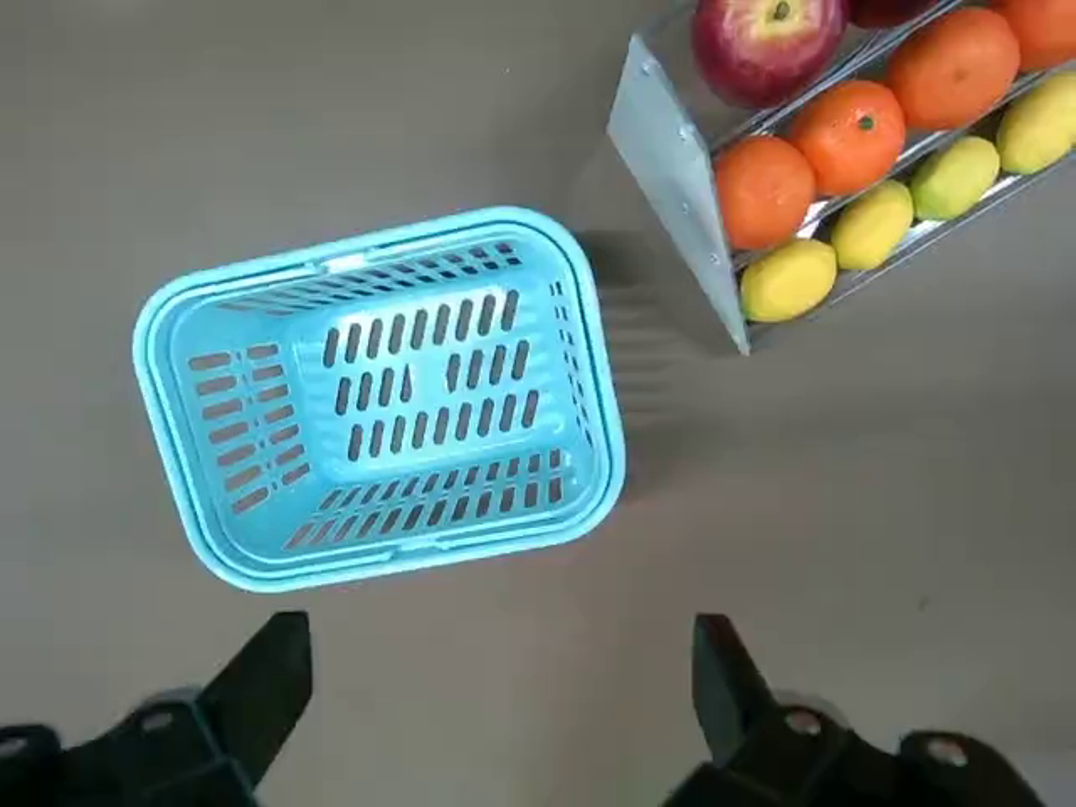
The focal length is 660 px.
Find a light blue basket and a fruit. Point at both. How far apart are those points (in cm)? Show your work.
Light blue basket: pixel (382, 402), depth ≈ 62.9 cm
Fruit: pixel (849, 130), depth ≈ 42.8 cm
Offset across the image ≈ 39.8 cm
Depth offset = 62.9 - 42.8 = 20.1 cm
Total distance = √(offset across the image² + depth offset²) = √(39.8² + 20.1²) = 44.6 cm
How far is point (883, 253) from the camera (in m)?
0.548
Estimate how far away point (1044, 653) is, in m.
0.647
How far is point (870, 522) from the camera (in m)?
0.631
